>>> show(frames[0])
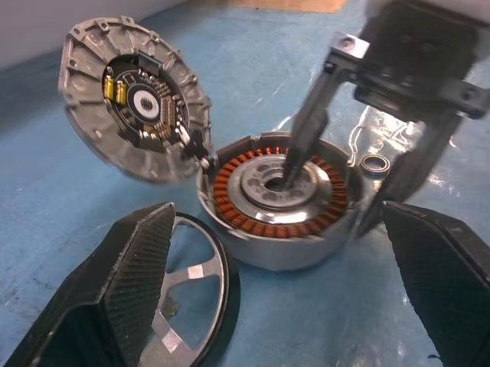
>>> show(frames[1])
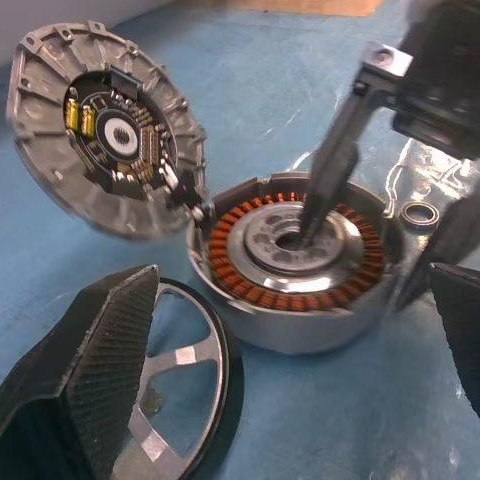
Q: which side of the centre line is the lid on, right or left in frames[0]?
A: Left
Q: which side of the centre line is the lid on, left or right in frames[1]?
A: Left
